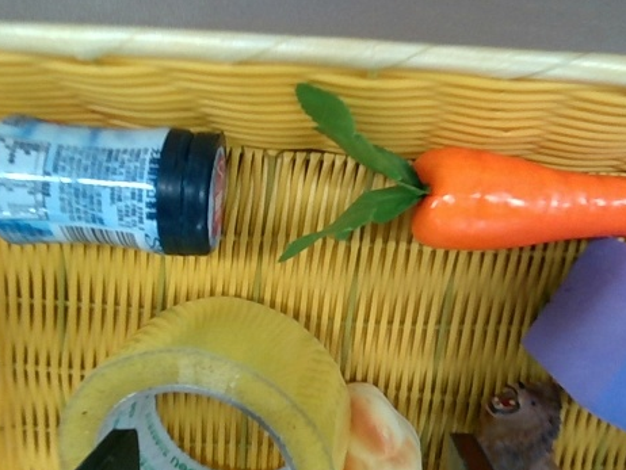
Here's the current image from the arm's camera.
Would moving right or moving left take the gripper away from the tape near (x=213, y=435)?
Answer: right
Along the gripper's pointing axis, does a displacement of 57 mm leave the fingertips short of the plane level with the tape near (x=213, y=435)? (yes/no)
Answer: yes
